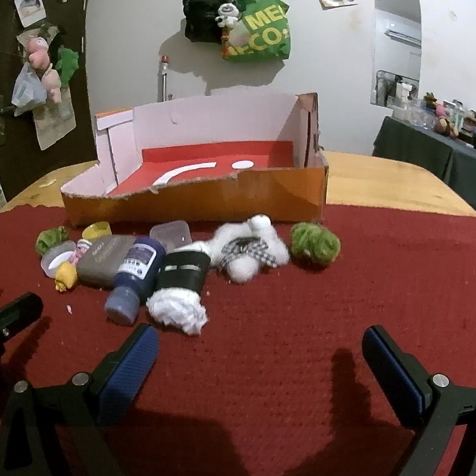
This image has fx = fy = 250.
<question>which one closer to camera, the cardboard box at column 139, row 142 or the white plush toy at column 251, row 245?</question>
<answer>the white plush toy</answer>
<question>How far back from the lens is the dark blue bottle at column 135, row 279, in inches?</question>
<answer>~5.5 inches</answer>
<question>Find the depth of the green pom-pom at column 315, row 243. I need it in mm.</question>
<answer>~166 millimetres</answer>
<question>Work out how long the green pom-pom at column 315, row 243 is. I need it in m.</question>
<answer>~0.037 metres</answer>
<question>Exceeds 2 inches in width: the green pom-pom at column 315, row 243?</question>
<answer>no</answer>
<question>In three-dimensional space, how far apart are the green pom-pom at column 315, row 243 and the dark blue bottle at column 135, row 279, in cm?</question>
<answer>~12.0 centimetres</answer>
